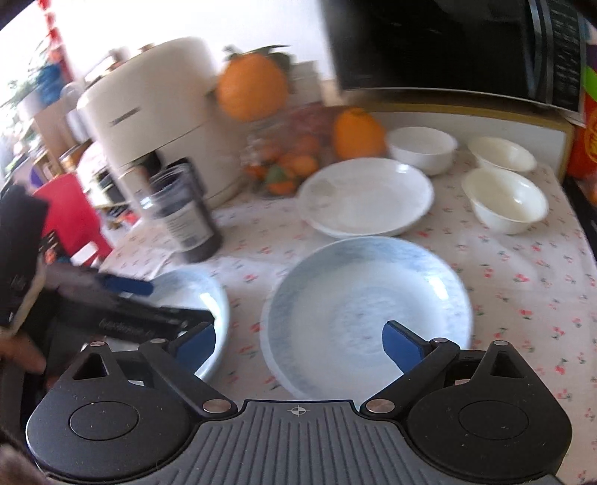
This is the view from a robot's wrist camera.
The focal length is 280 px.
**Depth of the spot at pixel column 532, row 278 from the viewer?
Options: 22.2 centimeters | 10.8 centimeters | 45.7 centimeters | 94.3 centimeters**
22.2 centimeters

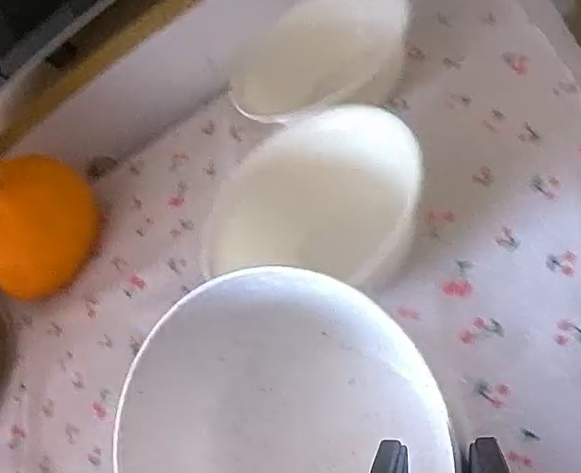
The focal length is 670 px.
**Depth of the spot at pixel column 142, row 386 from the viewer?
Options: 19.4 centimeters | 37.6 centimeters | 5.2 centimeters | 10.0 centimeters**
19.4 centimeters

